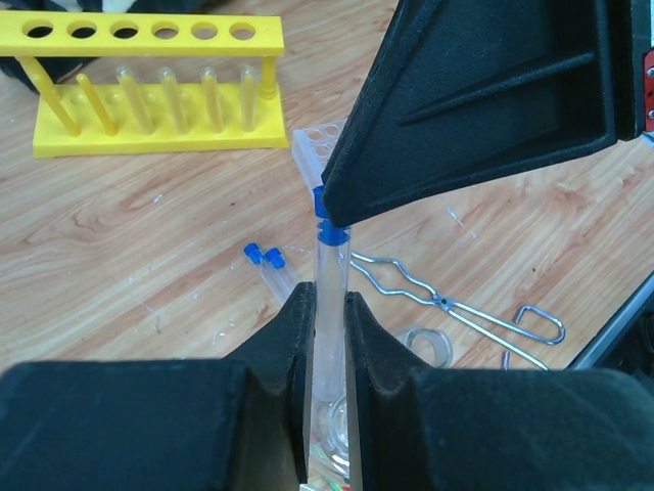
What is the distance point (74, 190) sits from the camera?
0.361 meters

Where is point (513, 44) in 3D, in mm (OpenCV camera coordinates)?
(47, -54, 104)

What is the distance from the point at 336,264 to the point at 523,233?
0.339 m

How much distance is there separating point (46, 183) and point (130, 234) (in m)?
0.094

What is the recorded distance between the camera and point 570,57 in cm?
9.7

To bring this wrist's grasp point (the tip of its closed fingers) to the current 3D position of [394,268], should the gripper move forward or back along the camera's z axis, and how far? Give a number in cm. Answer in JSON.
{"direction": "forward", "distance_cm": 22.8}

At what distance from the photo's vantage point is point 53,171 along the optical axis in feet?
1.198

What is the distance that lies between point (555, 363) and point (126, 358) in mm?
372

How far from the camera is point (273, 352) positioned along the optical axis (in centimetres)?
8.6

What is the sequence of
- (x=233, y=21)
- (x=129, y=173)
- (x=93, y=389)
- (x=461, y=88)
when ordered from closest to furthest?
(x=93, y=389) → (x=461, y=88) → (x=233, y=21) → (x=129, y=173)

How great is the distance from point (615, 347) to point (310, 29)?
482 millimetres

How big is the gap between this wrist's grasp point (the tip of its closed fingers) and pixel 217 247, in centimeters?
23.6

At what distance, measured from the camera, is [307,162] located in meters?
0.371

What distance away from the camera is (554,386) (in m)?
0.033

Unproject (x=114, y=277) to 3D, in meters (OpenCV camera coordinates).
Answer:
(-0.185, 0.024, 0.336)

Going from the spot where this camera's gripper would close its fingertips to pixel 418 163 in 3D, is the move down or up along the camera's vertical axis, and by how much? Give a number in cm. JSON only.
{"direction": "up", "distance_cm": 4.4}

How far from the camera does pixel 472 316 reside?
0.369 meters

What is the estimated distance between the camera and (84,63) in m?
0.409

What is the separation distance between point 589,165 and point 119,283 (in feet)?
1.696

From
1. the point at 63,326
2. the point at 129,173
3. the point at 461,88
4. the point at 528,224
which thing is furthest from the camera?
the point at 528,224

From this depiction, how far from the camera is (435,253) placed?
39.0 centimetres

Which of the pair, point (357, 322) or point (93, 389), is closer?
point (93, 389)

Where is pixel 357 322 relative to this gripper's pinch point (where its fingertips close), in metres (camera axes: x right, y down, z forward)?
(0.007, 0.002, -0.041)

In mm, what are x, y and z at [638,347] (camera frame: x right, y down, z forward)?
(291, 94, 376)

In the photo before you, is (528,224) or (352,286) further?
(528,224)

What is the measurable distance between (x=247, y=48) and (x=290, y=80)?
11.6 centimetres
